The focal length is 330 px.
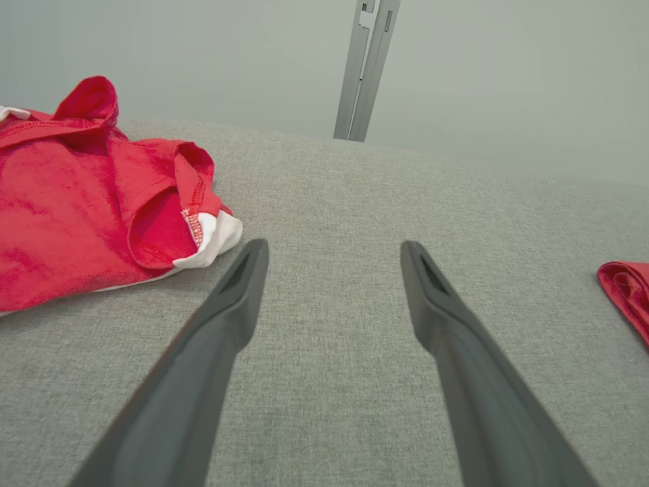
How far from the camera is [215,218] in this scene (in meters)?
0.199

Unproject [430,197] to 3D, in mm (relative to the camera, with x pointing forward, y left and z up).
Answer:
(326, -105, 46)

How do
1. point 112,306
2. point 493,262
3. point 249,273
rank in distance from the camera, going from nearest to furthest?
1. point 249,273
2. point 112,306
3. point 493,262

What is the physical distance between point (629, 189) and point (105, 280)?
64.9cm

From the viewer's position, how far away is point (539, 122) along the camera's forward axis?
0.735 m

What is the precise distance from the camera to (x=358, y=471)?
151mm

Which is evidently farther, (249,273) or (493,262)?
(493,262)

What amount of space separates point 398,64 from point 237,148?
45.9 centimetres

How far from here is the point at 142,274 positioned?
18.8cm

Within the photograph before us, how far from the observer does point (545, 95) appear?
0.696m

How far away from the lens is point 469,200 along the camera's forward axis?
33.5 cm

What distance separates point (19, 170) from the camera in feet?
0.719

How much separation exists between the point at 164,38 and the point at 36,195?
0.534 m

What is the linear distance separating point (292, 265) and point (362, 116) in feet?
1.887

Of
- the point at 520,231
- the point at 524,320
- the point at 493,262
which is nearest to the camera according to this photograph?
the point at 524,320

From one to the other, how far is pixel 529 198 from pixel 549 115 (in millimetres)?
519

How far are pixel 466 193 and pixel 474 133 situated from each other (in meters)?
0.488

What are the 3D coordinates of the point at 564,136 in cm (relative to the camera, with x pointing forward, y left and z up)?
(76.0, -56.9, 25.5)

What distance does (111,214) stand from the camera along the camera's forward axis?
0.720 feet

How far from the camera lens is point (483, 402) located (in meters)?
0.061

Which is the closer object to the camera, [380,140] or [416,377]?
[416,377]

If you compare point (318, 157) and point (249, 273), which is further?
point (318, 157)

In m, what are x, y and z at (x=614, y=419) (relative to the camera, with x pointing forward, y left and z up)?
(0.184, -0.167, -0.102)
